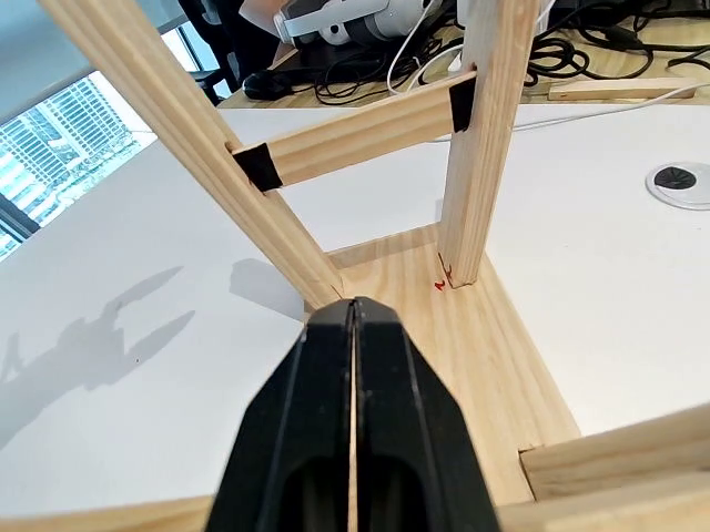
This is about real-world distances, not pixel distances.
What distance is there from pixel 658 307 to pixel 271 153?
22.3cm

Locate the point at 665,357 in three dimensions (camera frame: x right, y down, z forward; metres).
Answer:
(0.160, 0.037, 0.173)

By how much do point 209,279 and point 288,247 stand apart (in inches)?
6.36

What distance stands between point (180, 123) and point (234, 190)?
3.2 cm

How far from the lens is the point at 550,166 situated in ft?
0.899

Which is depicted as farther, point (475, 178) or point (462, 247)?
point (462, 247)

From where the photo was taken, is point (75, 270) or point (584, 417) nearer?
point (584, 417)

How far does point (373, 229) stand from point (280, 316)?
10.5cm

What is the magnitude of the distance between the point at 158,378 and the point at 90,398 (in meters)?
0.058

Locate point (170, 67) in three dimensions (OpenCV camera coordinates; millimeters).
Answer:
(-66, -79, 121)

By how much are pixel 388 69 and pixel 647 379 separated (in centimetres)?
48.7

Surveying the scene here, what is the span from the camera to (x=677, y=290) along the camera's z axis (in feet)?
0.626

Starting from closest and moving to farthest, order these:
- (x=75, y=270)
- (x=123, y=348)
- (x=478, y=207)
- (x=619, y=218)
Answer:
(x=478, y=207)
(x=619, y=218)
(x=123, y=348)
(x=75, y=270)

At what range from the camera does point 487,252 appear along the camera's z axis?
0.241 metres

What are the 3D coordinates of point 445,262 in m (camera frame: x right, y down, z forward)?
(0.062, -0.017, 0.232)

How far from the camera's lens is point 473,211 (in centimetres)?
18.2

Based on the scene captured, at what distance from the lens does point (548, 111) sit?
317mm

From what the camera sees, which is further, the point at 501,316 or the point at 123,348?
the point at 123,348

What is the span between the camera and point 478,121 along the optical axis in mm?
148

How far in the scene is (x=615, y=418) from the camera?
164 millimetres

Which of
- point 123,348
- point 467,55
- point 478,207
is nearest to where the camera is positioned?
point 467,55

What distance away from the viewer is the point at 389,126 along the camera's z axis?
5.95 inches

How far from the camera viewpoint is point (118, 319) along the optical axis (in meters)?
0.307
